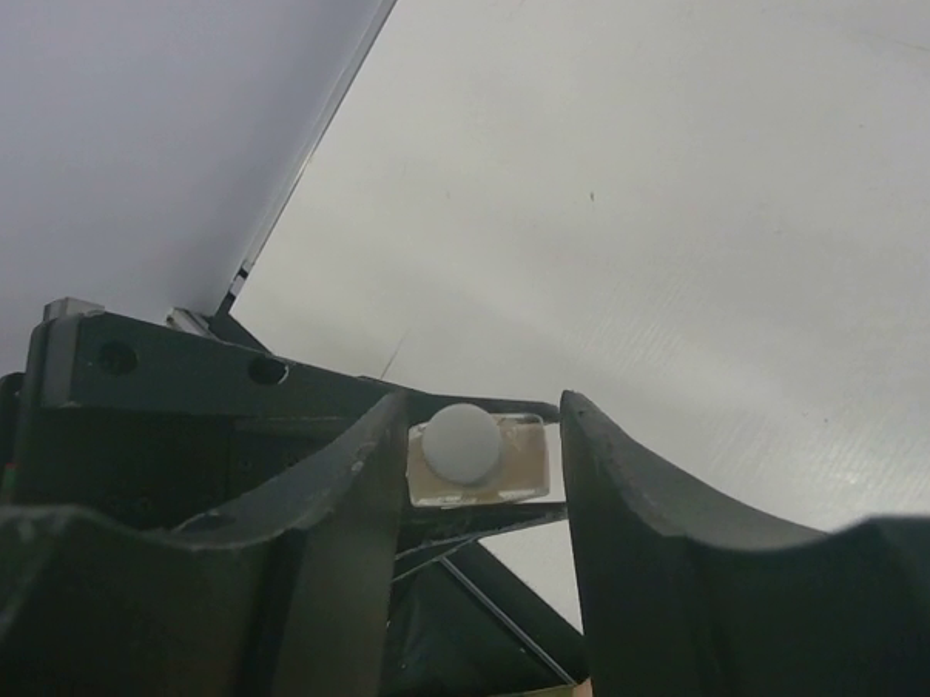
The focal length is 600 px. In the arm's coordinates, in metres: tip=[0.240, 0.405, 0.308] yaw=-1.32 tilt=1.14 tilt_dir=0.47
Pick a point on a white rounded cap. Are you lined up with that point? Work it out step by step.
White rounded cap: at (461, 435)
Spot straight below the gripper: (506, 409)
Gap right in the picture ≈ -0.007 m
Gap up in the picture ≈ -0.007 m
Picture right, in the arm's axes = (cos(yaw), sin(yaw)) = (cos(-1.32), sin(-1.32)) = (0.248, -0.969)
Picture up, in the arm's axes = (-sin(yaw), cos(yaw)) = (0.969, 0.248)
Move = gap right * picture right + gap up * picture up = -0.007 * (0.248, -0.969) + (-0.007) * (0.969, 0.248) = (-0.009, 0.005) m
New position = tip + move = (0.240, 0.405) + (-0.009, 0.005) = (0.231, 0.410) m
Distance to move = sqrt((-0.009)^2 + 0.005^2) = 0.010 m
Lined up (within 0.02 m)? 0.010 < 0.02, so yes
